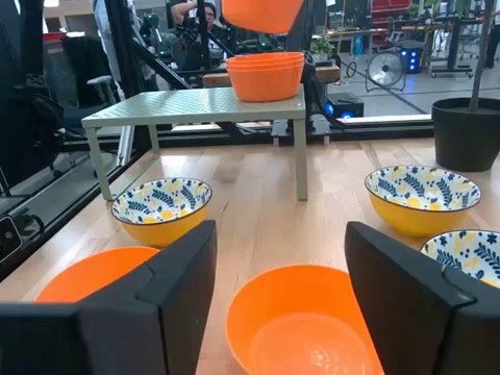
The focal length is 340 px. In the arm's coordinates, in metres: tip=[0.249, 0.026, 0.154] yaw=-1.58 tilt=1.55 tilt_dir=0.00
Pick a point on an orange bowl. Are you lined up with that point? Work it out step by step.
Orange bowl: pixel (295, 323)
Where the gripper would land if lowered straight down: below the image
Offset right in the image ≈ 0.018 m
Offset up in the image ≈ 0.127 m
Image right, in the arm's axes = (cos(yaw), sin(yaw)) = (cos(-1.58), sin(-1.58)) = (-0.009, -1.000)
Image up, in the arm's axes = (-sin(yaw), cos(yaw)) = (1.000, -0.009)
Move = offset right × image right + offset up × image up = 0.018 × (-0.009, -1.000) + 0.127 × (1.000, -0.009) = (0.127, -0.019) m
New position = tip + move = (0.249, 0.026) + (0.127, -0.019) = (0.376, 0.007) m
Distance to move = √(0.127² + (-0.019)²) = 0.128 m
Lined up (within 0.02 m)? 0.128 ≥ 0.02, so no
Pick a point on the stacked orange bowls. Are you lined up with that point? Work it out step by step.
Stacked orange bowls: pixel (266, 76)
Where the gripper would land if lowered straight down: below the image
Offset right in the image ≈ 0.013 m
Offset up in the image ≈ 0.404 m
Image right, in the arm's axes = (cos(yaw), sin(yaw)) = (cos(-1.58), sin(-1.58)) = (-0.009, -1.000)
Image up, in the arm's axes = (-sin(yaw), cos(yaw)) = (1.000, -0.009)
Move = offset right × image right + offset up × image up = 0.013 × (-0.009, -1.000) + 0.404 × (1.000, -0.009) = (0.404, -0.017) m
New position = tip + move = (0.249, 0.026) + (0.404, -0.017) = (0.653, 0.009) m
Distance to move = √(0.404² + (-0.017)²) = 0.404 m
Lined up (within 0.02 m)? 0.404 ≥ 0.02, so no
